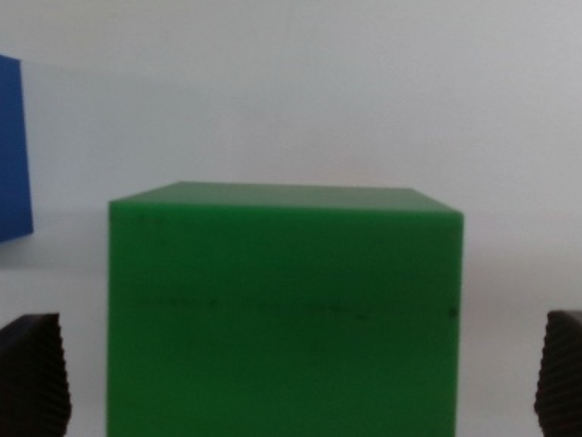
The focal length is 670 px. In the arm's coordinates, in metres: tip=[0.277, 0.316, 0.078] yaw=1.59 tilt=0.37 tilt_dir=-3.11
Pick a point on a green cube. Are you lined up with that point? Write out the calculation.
Green cube: pixel (285, 283)
Where the gripper would land: (311, 370)
Gap right in the picture ≈ -0.005 m
Gap up in the picture ≈ 0.016 m
Picture right, in the arm's axes = (cos(yaw), sin(yaw)) = (cos(1.59), sin(1.59)) = (-0.019, 1.000)
Picture up, in the arm's axes = (-sin(yaw), cos(yaw)) = (-1.000, -0.019)
Move = gap right * picture right + gap up * picture up = -0.005 * (-0.019, 1.000) + 0.016 * (-1.000, -0.019) = (-0.016, -0.005) m
Goal = tip + move = (0.277, 0.316) + (-0.016, -0.005) = (0.261, 0.311) m
Distance to move = sqrt((-0.016)^2 + (-0.005)^2) = 0.017 m
Lined up (within 0.02 m)? 0.017 < 0.02, so yes
